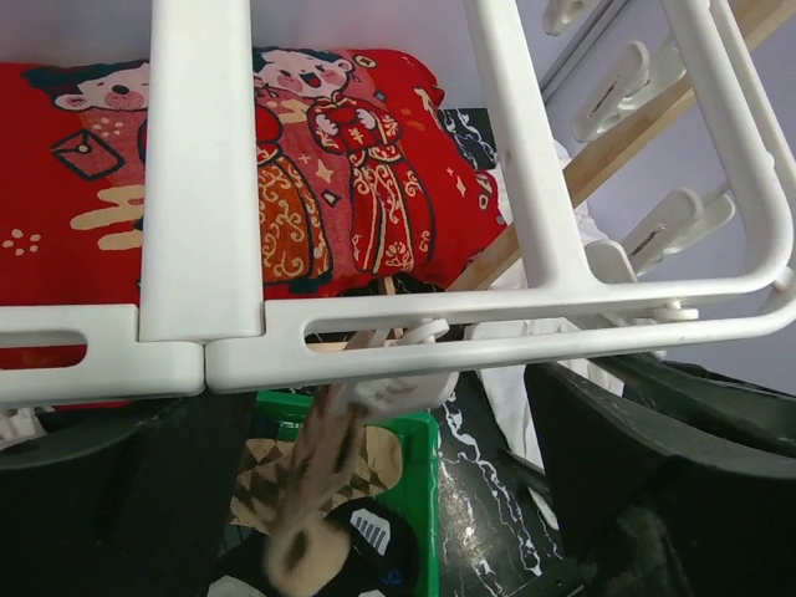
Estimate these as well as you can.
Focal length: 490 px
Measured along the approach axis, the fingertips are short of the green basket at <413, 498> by 91 mm.
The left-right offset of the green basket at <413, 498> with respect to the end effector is 16 mm right.
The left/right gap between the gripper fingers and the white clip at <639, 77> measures 104 mm right.
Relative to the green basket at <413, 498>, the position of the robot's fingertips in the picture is higher.
